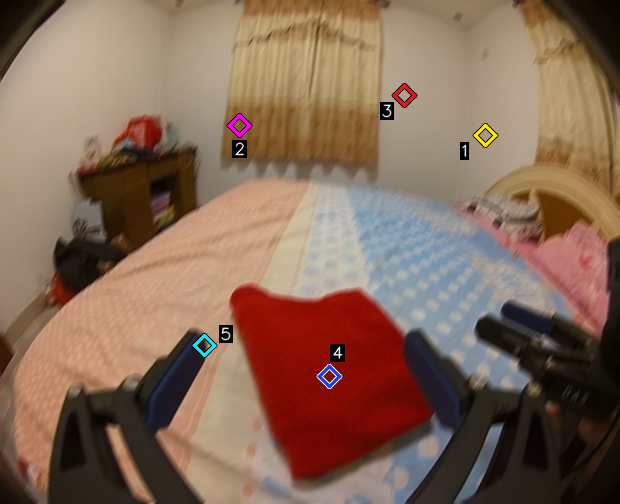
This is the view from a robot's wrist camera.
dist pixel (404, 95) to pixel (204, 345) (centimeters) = 250.8
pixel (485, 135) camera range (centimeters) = 141.0
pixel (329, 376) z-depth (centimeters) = 23.0
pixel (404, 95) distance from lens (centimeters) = 169.0
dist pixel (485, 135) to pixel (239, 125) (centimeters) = 231.4
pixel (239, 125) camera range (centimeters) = 192.3
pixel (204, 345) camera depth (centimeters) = 10.2
